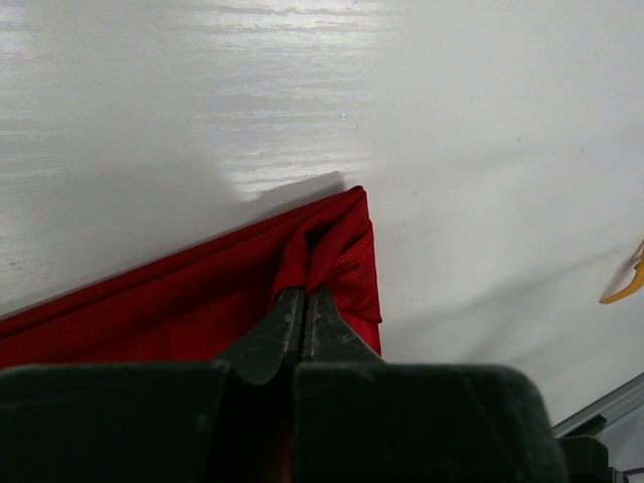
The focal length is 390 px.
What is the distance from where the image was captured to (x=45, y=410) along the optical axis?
32 millimetres

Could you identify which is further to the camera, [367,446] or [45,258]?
[45,258]

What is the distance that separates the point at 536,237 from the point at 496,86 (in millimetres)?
121

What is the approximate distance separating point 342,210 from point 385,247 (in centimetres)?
4.7

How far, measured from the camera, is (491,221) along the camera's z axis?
0.750 ft

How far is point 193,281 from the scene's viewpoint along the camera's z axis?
0.455 feet

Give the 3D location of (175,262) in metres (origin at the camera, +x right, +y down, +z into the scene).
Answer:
(-0.054, 0.005, 0.143)

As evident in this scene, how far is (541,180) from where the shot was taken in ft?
0.766

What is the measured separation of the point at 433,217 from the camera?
0.667ft

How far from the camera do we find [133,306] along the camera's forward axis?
133mm

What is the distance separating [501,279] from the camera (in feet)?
0.863

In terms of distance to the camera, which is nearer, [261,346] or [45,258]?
[261,346]

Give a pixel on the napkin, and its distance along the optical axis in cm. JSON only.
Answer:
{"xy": [151, 302], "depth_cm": 13.5}

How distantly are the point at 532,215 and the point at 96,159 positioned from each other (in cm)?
23.8

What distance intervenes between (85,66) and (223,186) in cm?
5.4

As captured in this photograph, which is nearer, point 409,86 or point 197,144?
point 197,144

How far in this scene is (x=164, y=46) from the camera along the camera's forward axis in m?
0.115

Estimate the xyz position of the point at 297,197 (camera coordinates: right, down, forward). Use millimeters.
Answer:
(-11, -20, 160)
